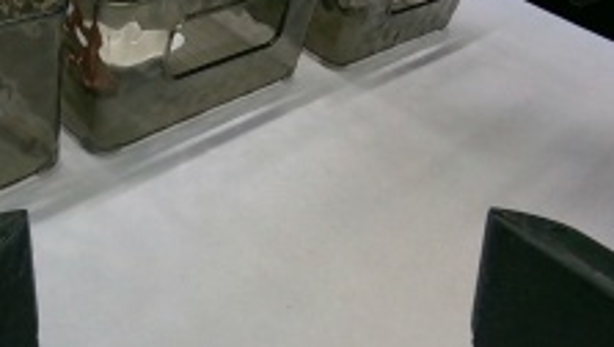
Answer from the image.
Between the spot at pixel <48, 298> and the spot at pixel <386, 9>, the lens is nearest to the spot at pixel <48, 298>.
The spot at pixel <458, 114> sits 15.4 inches from the camera.
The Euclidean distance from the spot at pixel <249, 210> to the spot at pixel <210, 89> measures 2.8 inches.
